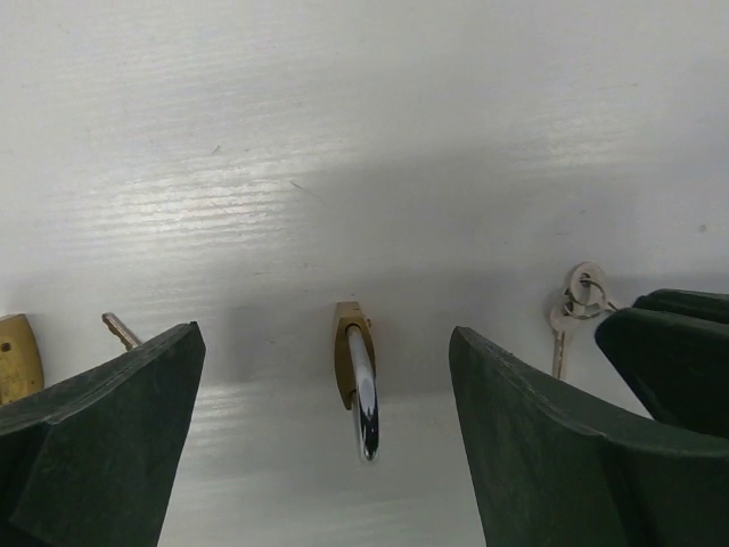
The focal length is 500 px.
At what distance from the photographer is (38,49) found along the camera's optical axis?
15.6cm

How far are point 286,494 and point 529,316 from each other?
0.11 metres

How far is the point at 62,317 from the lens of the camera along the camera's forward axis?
0.549 feet

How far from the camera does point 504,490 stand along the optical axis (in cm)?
10.0

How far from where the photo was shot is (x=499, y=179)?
173 millimetres

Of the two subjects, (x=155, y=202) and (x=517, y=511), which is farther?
(x=155, y=202)

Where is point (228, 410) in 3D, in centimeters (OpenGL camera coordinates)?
(-4.9, -5.0, -17.6)

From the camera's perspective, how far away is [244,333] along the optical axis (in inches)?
6.81

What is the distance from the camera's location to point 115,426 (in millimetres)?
91

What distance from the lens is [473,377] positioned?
12.2 centimetres

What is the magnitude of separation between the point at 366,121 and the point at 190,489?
147 millimetres

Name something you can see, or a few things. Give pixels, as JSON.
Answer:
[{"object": "small brass padlock", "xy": [350, 342]}]

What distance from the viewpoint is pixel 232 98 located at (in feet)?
0.53

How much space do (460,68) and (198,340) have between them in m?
0.12

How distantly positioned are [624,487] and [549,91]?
145 mm

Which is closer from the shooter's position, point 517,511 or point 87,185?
point 517,511

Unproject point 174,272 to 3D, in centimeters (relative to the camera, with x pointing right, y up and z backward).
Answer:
(-6.6, 0.0, -16.8)

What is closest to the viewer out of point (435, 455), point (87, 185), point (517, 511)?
point (517, 511)
